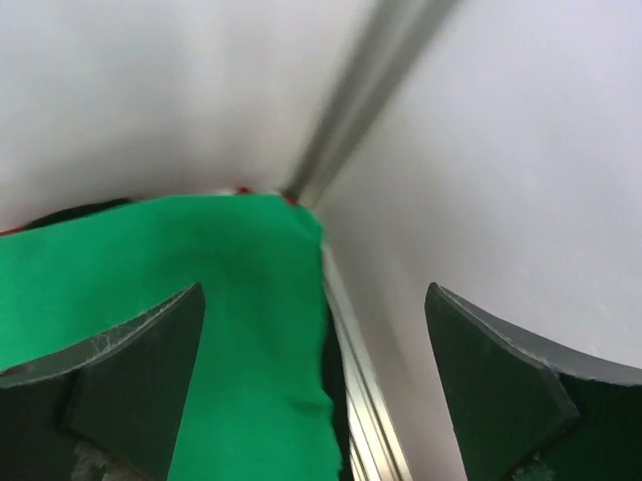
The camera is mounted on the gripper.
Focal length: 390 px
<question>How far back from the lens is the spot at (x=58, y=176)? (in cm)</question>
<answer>24.2</answer>
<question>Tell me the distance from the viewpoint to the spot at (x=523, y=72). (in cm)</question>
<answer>15.8</answer>
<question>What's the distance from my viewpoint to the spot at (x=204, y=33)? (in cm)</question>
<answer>17.6</answer>
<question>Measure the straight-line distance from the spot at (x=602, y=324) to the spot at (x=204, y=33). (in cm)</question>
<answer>21.0</answer>
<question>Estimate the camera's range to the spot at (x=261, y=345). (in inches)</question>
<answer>8.8</answer>
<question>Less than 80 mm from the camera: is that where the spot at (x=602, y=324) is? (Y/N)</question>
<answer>N.</answer>
